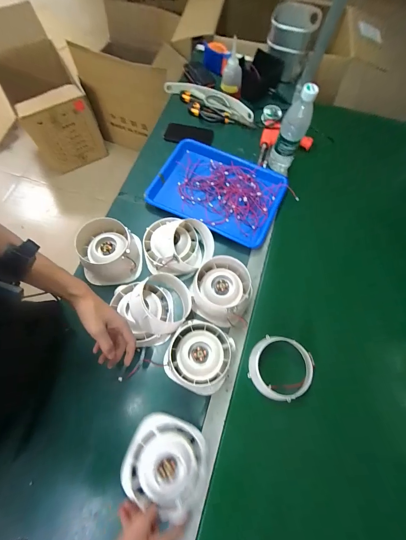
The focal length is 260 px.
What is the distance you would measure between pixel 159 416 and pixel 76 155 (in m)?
1.562

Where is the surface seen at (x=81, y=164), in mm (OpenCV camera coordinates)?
(-737, -640, 1576)

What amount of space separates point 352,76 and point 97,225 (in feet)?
3.827

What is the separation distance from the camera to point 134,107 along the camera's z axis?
1408 mm

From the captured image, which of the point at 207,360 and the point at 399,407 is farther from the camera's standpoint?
the point at 399,407

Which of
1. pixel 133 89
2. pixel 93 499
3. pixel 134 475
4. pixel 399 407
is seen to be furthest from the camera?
pixel 133 89

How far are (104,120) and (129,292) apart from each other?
1.425 meters

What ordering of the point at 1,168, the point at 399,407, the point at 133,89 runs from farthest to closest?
the point at 1,168 > the point at 133,89 > the point at 399,407

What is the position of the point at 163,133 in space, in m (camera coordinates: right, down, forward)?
(-0.127, -0.440, 0.836)

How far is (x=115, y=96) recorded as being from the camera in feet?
4.469

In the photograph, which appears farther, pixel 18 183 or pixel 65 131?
pixel 18 183

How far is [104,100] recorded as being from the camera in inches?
55.23

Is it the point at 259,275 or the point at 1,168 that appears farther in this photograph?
the point at 1,168

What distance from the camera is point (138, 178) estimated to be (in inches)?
28.76

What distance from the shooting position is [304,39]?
2.542 ft

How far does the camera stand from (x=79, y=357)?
52.6 cm

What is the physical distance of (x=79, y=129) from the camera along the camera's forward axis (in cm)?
141.5

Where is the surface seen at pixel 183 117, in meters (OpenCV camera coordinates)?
(-0.061, -0.492, 0.836)

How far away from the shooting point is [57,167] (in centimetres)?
157.7

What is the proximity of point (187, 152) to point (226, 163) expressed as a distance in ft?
0.400

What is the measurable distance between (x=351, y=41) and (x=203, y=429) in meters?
1.634

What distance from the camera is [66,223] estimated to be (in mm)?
1669

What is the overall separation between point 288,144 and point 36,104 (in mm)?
1349
